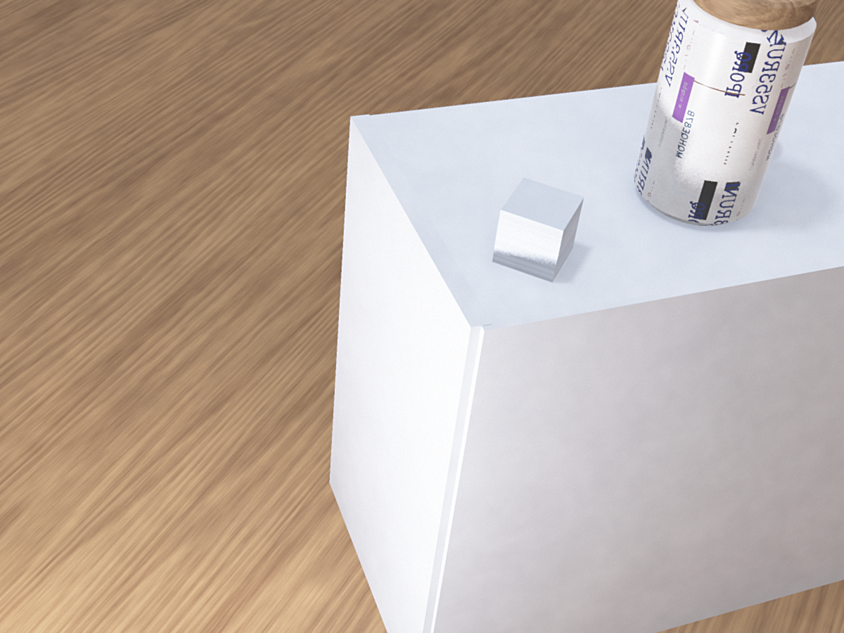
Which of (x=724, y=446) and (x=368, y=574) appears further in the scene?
(x=368, y=574)

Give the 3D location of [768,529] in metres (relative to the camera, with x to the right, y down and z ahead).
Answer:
(0.243, 0.149, 0.818)

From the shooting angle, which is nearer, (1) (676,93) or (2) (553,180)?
(1) (676,93)

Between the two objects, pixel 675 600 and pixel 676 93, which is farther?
pixel 675 600

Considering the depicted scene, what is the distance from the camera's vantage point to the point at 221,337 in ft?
3.470

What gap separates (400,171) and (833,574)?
0.490 m

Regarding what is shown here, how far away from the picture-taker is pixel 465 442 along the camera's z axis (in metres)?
0.633

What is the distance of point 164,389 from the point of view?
1003mm

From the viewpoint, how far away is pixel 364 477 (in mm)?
831

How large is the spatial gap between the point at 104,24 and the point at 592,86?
0.618 m

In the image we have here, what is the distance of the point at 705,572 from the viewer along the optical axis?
0.827 m

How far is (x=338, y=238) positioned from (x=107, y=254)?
22.7cm

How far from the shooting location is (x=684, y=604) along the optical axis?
0.849 m

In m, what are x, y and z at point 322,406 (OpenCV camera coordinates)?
(-0.086, 0.078, 1.004)

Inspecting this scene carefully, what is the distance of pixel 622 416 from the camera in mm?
668

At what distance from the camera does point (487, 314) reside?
58.9 cm

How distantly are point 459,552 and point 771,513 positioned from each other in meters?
0.241
